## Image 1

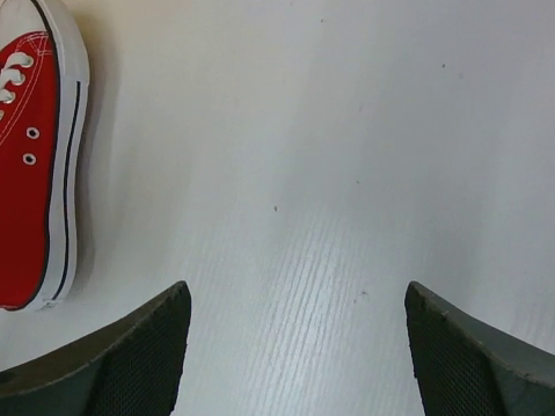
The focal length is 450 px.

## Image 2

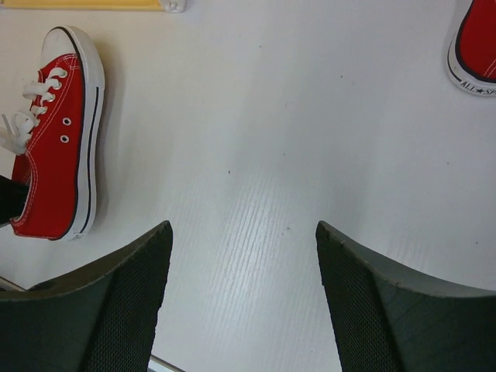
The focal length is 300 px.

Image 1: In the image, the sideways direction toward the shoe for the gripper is left.
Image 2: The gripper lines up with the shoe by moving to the left.
